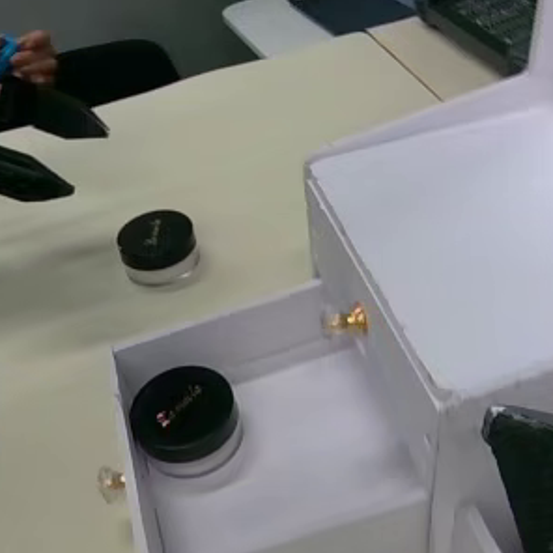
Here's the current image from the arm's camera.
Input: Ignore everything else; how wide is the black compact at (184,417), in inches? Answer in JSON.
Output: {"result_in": 2.0}
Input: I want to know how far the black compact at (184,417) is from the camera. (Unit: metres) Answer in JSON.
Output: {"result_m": 0.359}
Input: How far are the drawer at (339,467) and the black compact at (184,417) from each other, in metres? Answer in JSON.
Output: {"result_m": 0.079}
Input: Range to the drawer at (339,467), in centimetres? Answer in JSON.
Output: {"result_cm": 35.5}
